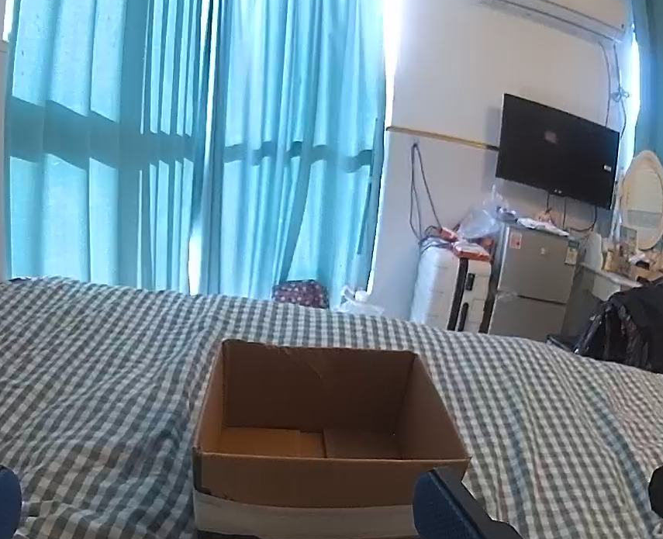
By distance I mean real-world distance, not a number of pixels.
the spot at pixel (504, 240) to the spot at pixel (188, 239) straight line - 4.9 ft
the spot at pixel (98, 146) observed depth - 4.1 ft
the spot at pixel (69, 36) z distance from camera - 3.3 ft
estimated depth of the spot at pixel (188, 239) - 7.5 ft
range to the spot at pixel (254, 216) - 8.1 ft
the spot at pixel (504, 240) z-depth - 6.7 ft
